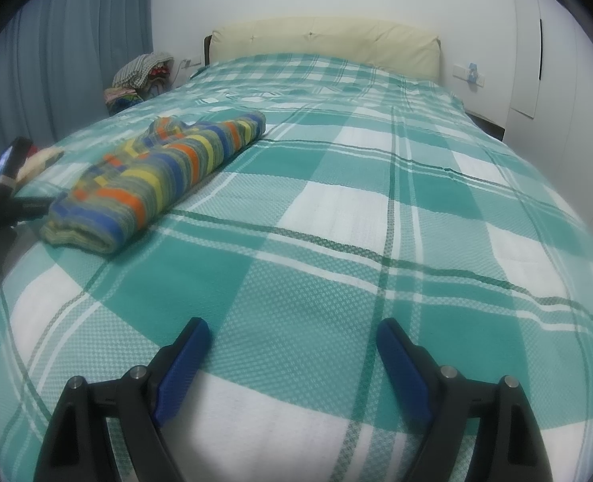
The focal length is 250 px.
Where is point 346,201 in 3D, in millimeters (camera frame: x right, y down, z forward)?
(37, -29, 178)

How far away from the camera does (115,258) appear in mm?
132

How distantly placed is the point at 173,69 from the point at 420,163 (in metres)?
2.457

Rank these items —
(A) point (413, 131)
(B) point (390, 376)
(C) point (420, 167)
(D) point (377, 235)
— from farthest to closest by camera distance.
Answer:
1. (A) point (413, 131)
2. (C) point (420, 167)
3. (D) point (377, 235)
4. (B) point (390, 376)

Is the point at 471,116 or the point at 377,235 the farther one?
the point at 471,116

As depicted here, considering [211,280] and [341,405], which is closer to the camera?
[341,405]

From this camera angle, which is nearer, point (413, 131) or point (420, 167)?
point (420, 167)

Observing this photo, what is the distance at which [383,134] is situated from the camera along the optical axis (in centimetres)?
30.1

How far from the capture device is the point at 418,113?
19.36 inches

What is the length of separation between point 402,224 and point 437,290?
0.059 meters

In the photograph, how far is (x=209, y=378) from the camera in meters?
0.084

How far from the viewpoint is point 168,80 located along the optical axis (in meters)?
1.691

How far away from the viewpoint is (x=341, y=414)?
7.4 centimetres

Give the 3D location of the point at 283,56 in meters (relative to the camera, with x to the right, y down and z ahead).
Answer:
(-0.069, -1.171, 1.219)

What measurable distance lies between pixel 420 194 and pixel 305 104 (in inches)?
14.48

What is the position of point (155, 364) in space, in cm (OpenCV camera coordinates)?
(-4.8, 4.2, 6.5)

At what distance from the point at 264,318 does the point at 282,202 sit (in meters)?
0.093

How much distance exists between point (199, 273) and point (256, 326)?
0.156 feet

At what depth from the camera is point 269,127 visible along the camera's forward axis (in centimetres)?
32.4

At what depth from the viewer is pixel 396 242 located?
145 millimetres

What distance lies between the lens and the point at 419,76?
1.105m

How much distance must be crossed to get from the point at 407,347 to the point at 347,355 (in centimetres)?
2.7

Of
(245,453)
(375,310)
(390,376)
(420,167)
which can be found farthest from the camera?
(420,167)
